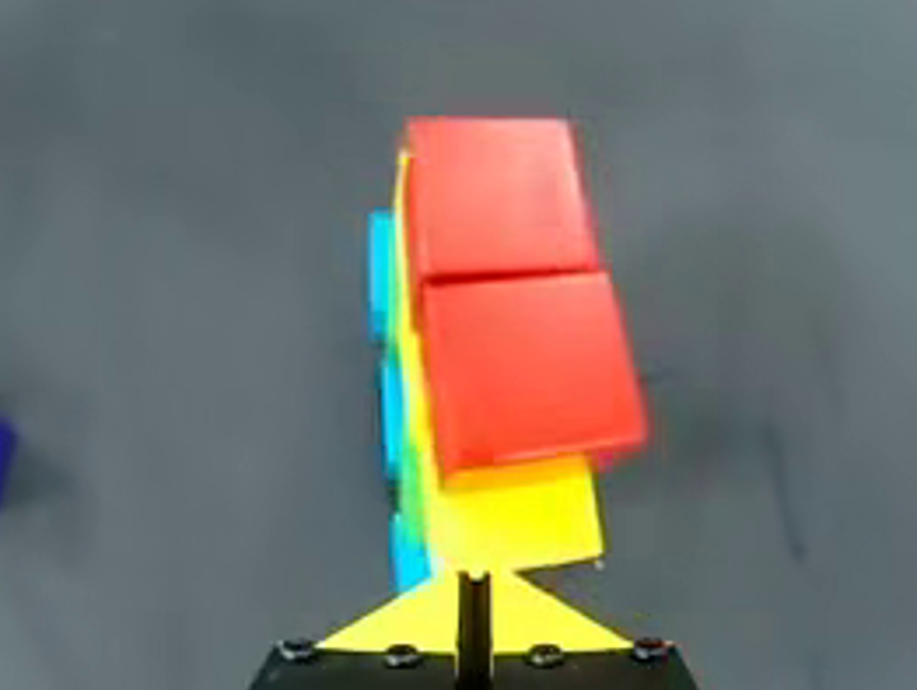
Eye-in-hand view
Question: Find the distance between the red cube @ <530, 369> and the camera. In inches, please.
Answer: 4.5in

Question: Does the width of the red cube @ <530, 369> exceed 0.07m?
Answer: nope

